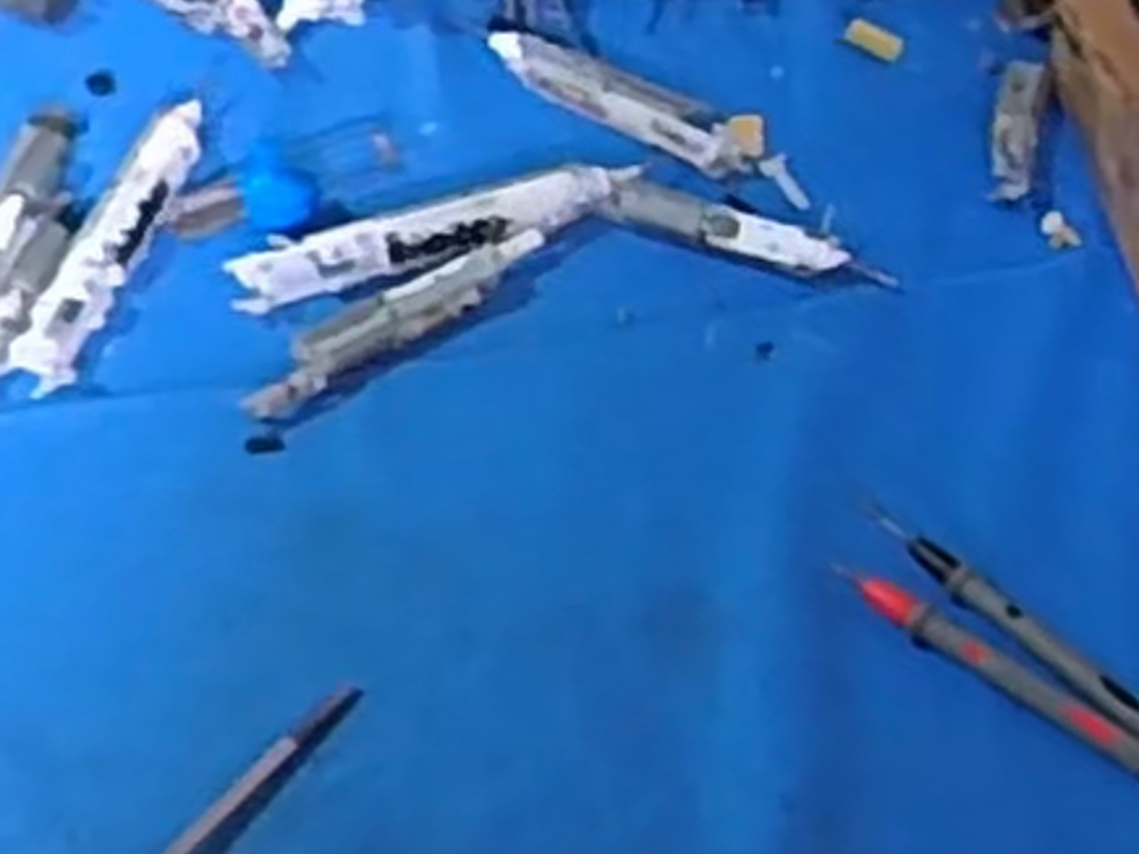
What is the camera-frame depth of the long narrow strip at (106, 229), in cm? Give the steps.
Edges: (192, 97), (26, 392)
True span across the line of sight: about 12.5 cm
Span in the image = sqrt((192 - 26)^2 + (392 - 97)^2) = 338 px
Focal length: about 1870 px
Distance = focal length * true span / span in the image = 1870 * 12.5 / 338 = 69.2 cm
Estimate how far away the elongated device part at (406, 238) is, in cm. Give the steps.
Edges: (237, 289), (635, 174)
True span across the line of sight: about 15.6 cm
Span in the image = sqrt((635 - 237)^2 + (289 - 174)^2) = 414 px
Distance = focal length * true span / span in the image = 1870 * 15.6 / 414 = 70.5 cm
